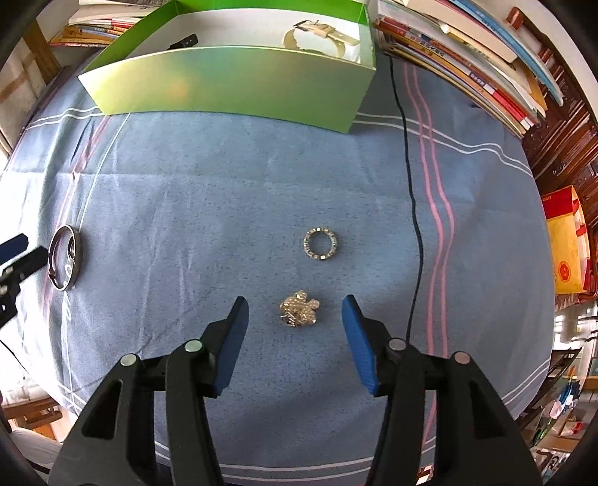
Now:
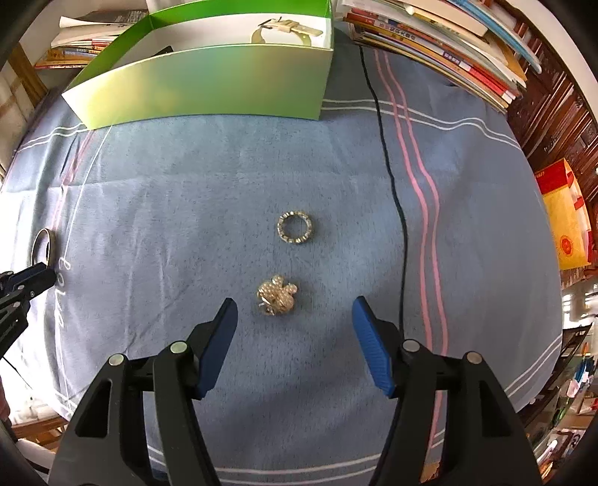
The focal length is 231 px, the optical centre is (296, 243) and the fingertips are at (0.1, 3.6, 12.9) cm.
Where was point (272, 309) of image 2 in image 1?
[294, 322]
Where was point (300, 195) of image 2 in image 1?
[327, 212]
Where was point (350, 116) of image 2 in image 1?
[378, 132]
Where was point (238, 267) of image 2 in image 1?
[262, 278]
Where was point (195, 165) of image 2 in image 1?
[220, 167]
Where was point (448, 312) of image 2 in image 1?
[450, 333]
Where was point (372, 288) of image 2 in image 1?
[387, 309]
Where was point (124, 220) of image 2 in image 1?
[142, 218]
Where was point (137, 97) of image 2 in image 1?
[162, 87]
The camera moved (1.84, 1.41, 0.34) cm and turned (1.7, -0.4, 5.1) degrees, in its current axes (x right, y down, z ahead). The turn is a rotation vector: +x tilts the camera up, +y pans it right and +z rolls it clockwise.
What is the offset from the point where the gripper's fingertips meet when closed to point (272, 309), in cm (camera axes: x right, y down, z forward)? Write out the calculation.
In image 1: (294, 322)
Lens distortion: small
Corrected for the turn = (294, 322) rotated by (-1.7, 0.4, -5.1) degrees = (303, 330)
Parallax in x = 303 - 272 = 31 px
Pixels from centre = 303 - 296 = 7 px
Depth = (focal length · move right - pixels from centre · move ahead) / parallax = (231 · 1.84 - 7 · 0.34) / 31 = (425.04 - 2.38) / 31 = 422.66 / 31 = 13.6 cm
Right of the camera = (x - centre x) · depth / focal length = (272 - 296) · 13.6 / 231 = -1.4 cm
Down from the camera = (y - centre y) · depth / focal length = (309 - 243) · 13.6 / 231 = 3.9 cm
From the fingertips = (right, down, depth) - fingertips = (-1.4, 3.9, 13.6) - (0.1, 3.6, 12.9) = (-1.5, 0.3, 0.7) cm
If I closed now, would that point be between the fingertips? maybe
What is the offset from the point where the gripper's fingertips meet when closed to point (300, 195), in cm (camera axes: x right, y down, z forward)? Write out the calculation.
In image 1: (327, 212)
Lens distortion: small
Corrected for the turn = (327, 212) rotated by (-1.7, 0.4, -5.1) degrees = (326, 216)
Parallax in x = 326 - 300 = 26 px
Pixels from centre = 326 - 296 = 30 px
Depth = (focal length · move right - pixels from centre · move ahead) / parallax = (231 · 1.84 - 30 · 0.34) / 26 = (425.04 - 10.2) / 26 = 414.84 / 26 = 16.0 cm
Right of the camera = (x - centre x) · depth / focal length = (300 - 296) · 16.0 / 231 = 0.3 cm
Down from the camera = (y - centre y) · depth / focal length = (195 - 243) · 16.0 / 231 = -3.3 cm
From the fingertips = (right, down, depth) - fingertips = (0.3, -3.3, 16.0) - (0.1, 3.6, 12.9) = (0.2, -6.9, 3.1) cm
If I closed now, would that point be between the fingertips? no
